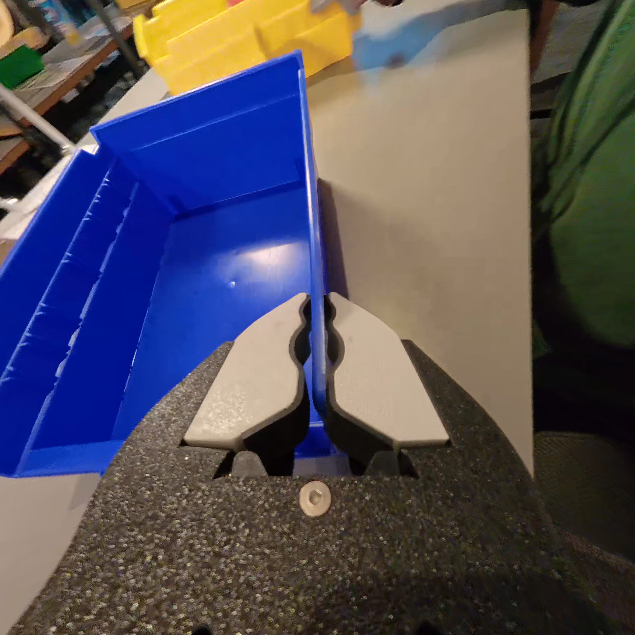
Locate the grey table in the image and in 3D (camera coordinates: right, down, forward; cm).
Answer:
(429, 223), at (9.8, -8.2, 23.3)

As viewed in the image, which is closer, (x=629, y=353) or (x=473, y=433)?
(x=473, y=433)

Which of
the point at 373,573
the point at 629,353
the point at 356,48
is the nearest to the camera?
the point at 373,573

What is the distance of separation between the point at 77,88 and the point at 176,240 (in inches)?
78.80

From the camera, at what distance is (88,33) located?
1.688 meters

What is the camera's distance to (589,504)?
0.203m

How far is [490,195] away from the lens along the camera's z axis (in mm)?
231

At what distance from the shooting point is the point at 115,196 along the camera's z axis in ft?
0.838

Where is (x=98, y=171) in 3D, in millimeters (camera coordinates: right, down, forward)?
(-202, -134, 245)

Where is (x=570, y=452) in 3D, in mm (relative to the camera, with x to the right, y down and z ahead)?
(211, 112, 222)

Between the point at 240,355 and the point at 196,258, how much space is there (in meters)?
0.232

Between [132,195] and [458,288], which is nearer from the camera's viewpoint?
[458,288]

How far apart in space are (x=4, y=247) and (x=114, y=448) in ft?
1.602

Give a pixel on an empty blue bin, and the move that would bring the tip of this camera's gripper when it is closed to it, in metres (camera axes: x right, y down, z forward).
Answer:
(220, 275), offset (-0.096, -0.032, 0.120)

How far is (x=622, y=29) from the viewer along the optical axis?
0.553 ft

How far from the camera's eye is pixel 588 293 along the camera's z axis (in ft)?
0.670

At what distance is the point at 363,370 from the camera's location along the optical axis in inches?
3.26

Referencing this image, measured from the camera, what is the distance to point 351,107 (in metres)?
0.348

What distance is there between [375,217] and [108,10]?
3044 mm

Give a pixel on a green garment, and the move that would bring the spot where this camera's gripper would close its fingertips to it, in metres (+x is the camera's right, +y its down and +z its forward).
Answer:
(591, 172), offset (0.202, -0.097, 0.052)
